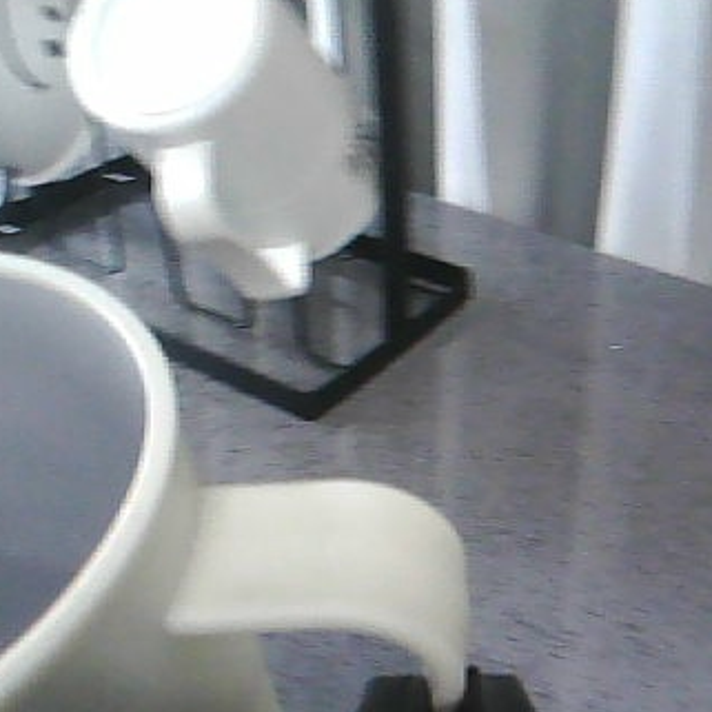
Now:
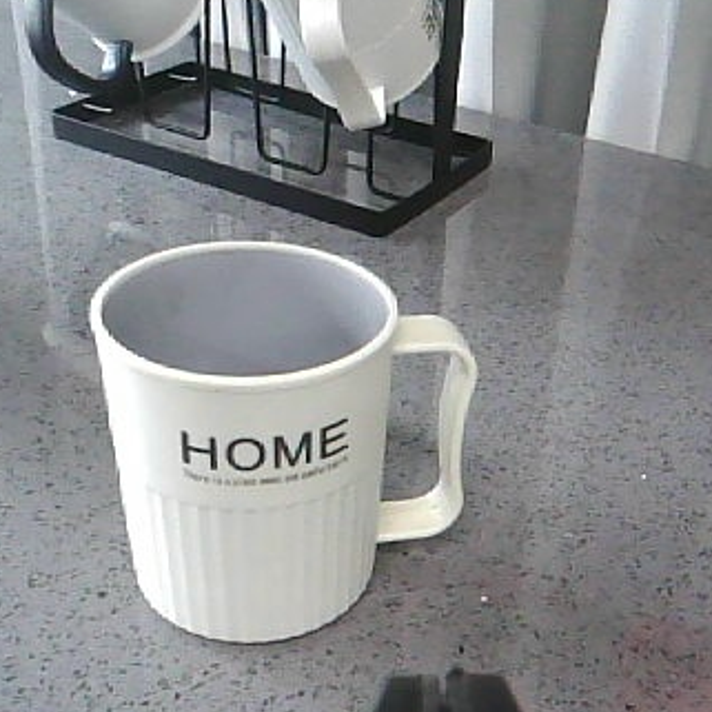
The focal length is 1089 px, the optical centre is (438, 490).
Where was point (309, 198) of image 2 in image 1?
[226, 367]
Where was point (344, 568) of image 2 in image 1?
out of view
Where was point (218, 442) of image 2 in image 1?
out of view
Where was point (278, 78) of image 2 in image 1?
hidden
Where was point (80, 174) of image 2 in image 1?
out of view
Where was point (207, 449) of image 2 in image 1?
out of view
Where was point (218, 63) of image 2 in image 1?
hidden
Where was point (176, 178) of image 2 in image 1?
hidden
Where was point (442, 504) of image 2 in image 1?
out of view
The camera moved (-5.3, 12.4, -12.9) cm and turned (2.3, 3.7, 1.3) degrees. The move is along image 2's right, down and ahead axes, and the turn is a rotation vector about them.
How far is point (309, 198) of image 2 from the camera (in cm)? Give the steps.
Match in image 1: (226, 367)
Lens distortion: small
With the camera's turn undone = (226, 367) rotated by (-2.3, -3.7, -1.3) degrees = (151, 415)
Disparity in y = 415 - 198 = 217 px
Pixels from centre = 415 - 490 = -75 px
Depth = (focal length × move down - pixels from centre × move ahead) / disparity = (1089 × 12.4 - (-75) × (-12.9)) / 217 = (13503.6 - 967.5) / 217 = 12536.1 / 217 = 57.8 cm
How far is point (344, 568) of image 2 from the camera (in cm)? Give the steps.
Match in image 1: out of view, so can't triangulate
Depth ≈ 33.0 cm
